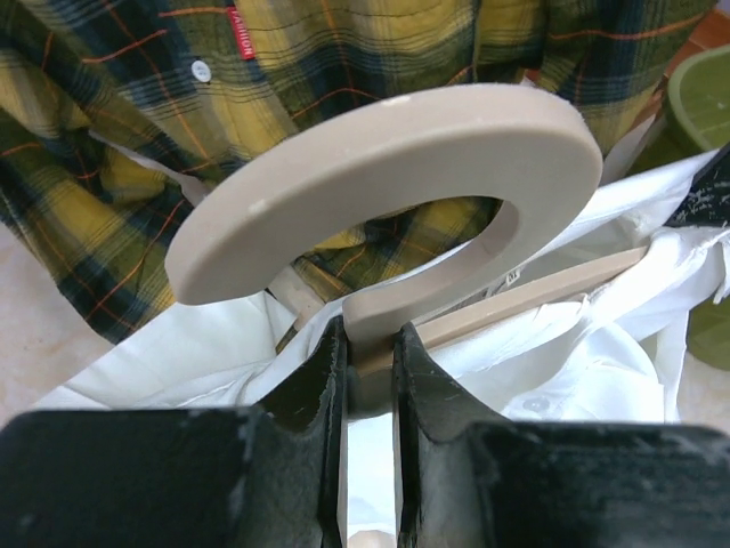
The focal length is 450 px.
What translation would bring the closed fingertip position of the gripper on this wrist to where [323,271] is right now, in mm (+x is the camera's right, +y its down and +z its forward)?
(-46, -22, 276)

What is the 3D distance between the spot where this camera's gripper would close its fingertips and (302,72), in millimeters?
171

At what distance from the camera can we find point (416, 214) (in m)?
0.463

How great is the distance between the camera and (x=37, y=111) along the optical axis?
0.301 m

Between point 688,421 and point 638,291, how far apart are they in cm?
19.7

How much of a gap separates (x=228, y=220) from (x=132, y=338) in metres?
0.336

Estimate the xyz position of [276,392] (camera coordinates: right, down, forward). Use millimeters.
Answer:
(-19, 23, 89)

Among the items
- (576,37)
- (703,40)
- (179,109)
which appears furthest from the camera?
(703,40)

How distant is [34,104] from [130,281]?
16.0 centimetres

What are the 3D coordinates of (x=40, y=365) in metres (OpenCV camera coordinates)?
(-0.312, 0.086, 0.416)

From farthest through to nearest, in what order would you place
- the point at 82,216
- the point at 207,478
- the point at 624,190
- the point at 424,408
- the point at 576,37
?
the point at 82,216 → the point at 576,37 → the point at 624,190 → the point at 424,408 → the point at 207,478

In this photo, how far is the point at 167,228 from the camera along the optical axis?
1.380 ft

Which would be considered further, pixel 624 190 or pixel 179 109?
pixel 179 109

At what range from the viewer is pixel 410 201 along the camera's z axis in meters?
0.080

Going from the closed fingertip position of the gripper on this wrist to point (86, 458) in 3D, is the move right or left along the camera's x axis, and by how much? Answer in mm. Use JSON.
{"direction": "left", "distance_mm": 22}

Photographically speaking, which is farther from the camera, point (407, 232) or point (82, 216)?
point (407, 232)

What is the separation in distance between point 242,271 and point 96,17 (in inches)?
9.68

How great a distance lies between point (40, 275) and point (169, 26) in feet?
1.103

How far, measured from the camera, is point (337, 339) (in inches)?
4.86

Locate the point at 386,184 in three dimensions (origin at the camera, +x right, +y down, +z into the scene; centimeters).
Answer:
(0.2, -1.5, 7.2)

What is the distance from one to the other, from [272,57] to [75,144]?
20.2 centimetres

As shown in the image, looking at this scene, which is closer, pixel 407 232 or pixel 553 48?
pixel 553 48

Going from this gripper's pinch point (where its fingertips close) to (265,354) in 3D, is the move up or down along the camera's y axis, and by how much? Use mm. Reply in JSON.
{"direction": "down", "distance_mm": 51}

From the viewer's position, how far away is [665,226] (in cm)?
24.9

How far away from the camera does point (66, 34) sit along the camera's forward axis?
24.7 cm

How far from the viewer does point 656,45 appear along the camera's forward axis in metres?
0.211

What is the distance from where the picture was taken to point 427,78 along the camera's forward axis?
0.816 ft
